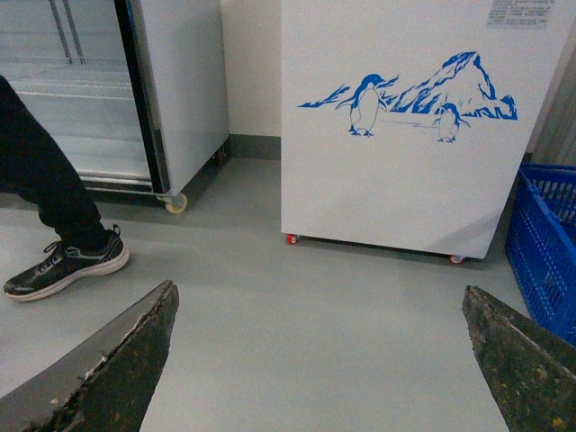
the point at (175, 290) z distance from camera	0.099 m
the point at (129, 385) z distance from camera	0.076 m
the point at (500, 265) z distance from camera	0.923 m
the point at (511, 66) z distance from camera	0.665 m
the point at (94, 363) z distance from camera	0.067 m
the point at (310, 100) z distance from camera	0.795 m
